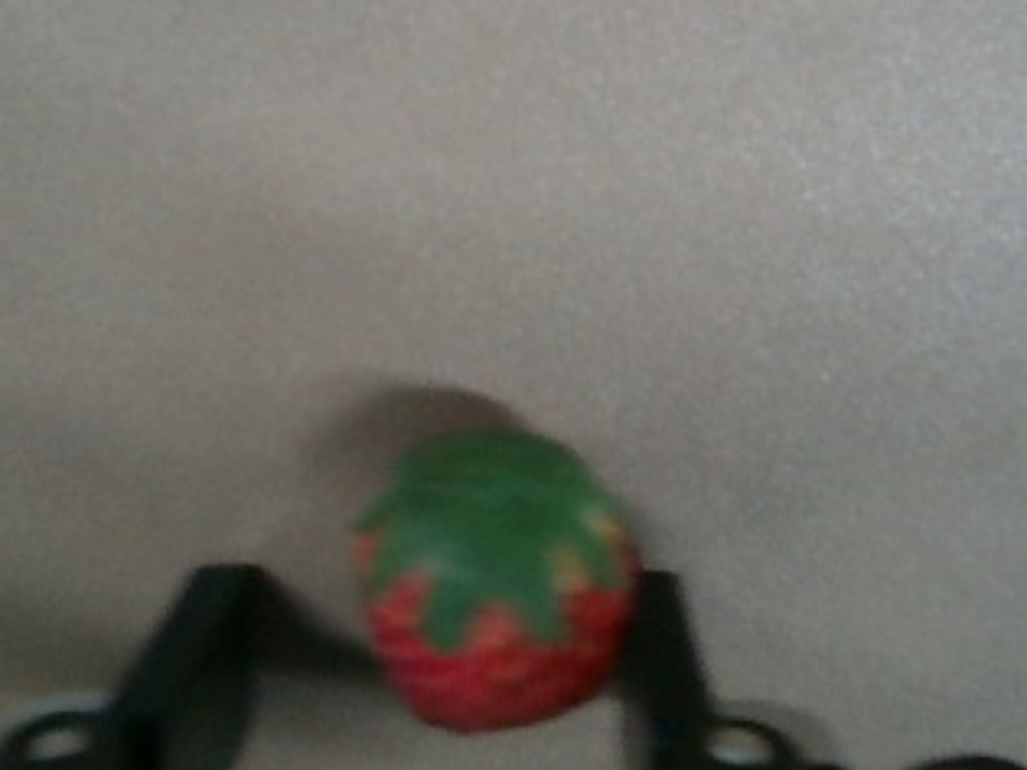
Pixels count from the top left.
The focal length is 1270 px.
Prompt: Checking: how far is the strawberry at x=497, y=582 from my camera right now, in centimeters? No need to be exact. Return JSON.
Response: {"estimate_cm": 13}

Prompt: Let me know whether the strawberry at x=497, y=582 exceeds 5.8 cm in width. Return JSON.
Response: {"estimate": false}

